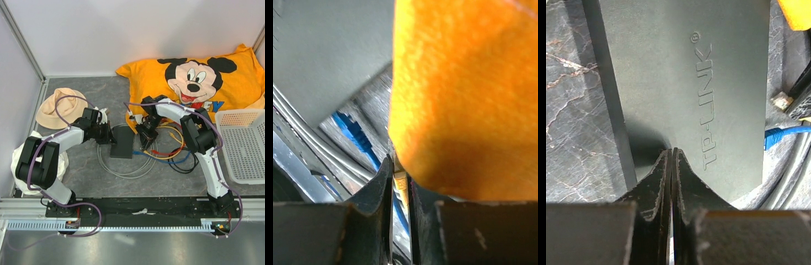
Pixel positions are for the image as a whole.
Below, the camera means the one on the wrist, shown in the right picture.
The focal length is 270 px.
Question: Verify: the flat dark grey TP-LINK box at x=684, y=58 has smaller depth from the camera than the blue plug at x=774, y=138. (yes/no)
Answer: Yes

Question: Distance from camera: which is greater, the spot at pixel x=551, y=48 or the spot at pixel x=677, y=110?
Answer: The spot at pixel x=677, y=110

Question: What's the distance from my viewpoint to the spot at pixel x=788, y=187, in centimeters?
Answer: 29.4cm

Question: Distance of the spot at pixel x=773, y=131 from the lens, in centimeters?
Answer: 22.2cm

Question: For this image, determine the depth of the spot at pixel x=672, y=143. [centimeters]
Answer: 15.4cm

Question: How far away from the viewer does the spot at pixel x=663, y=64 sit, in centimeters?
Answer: 13.3cm

